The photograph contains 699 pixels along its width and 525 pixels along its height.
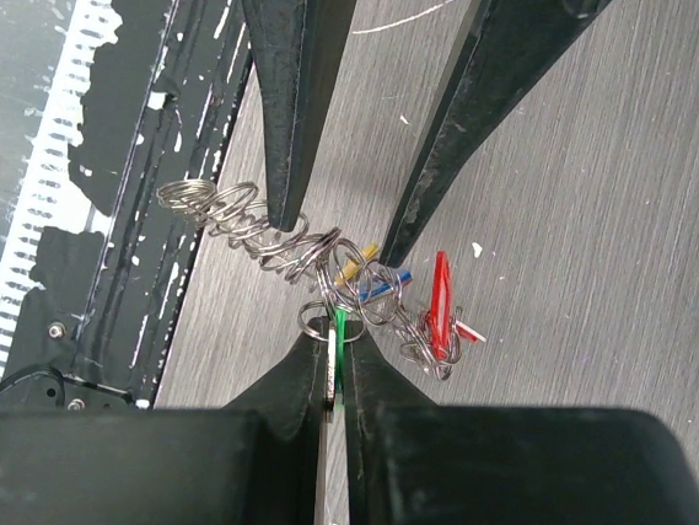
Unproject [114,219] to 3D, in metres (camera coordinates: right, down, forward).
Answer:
(-0.166, -0.030, 0.339)

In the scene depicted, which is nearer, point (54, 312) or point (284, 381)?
point (284, 381)

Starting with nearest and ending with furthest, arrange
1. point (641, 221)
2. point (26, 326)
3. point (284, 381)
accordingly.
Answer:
1. point (284, 381)
2. point (26, 326)
3. point (641, 221)

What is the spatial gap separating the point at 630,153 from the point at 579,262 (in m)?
0.090

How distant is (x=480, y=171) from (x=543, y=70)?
0.888 ft

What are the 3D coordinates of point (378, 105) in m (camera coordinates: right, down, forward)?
(0.021, -0.113, 0.350)

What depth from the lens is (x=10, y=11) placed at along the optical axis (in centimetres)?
33.7

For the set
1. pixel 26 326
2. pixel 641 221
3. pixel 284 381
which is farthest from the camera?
pixel 641 221

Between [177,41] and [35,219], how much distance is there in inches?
6.37

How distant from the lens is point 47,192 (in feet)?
1.103

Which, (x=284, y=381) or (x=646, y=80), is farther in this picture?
(x=646, y=80)

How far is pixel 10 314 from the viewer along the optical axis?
13.13 inches

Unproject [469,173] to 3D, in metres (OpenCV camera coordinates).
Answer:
(0.087, -0.064, 0.351)

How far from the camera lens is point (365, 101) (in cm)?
34.9

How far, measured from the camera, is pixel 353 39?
35.1cm

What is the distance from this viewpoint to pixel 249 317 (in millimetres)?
342

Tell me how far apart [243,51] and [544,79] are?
0.720 ft

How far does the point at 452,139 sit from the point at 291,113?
3.6 centimetres

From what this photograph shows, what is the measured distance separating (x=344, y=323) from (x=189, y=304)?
0.240 m

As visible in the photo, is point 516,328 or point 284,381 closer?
point 284,381

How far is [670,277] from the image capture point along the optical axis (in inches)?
14.00

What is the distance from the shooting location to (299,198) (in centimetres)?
12.8

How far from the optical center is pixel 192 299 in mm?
341
